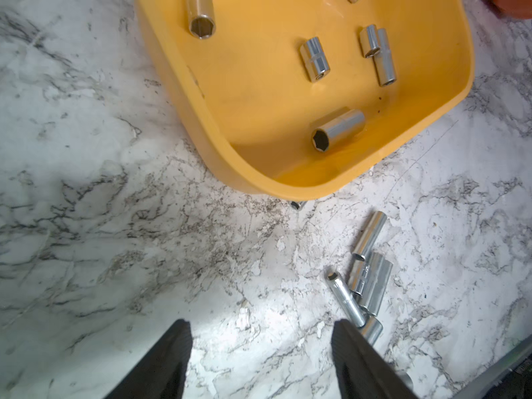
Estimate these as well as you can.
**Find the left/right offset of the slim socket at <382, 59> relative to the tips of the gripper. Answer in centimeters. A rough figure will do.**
Taken left-right from the claw, the slim socket at <382, 59> is located 12cm right.

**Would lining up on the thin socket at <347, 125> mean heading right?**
Yes.

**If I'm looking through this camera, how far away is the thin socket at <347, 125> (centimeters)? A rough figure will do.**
The thin socket at <347, 125> lies at roughly 17cm from the camera.

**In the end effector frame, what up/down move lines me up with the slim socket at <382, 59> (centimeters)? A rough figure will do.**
To bring the jaws onto the slim socket at <382, 59> vertically in the wrist view, the gripper should travel 11cm up.

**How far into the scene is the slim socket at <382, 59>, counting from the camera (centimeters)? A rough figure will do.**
The depth at the slim socket at <382, 59> is 21cm.

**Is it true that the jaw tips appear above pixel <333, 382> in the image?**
Yes.

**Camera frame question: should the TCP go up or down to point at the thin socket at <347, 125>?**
Per the wrist feed, pointing the jaws at the thin socket at <347, 125> needs a move up.

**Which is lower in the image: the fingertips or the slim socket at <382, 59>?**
The fingertips are lower in the image.

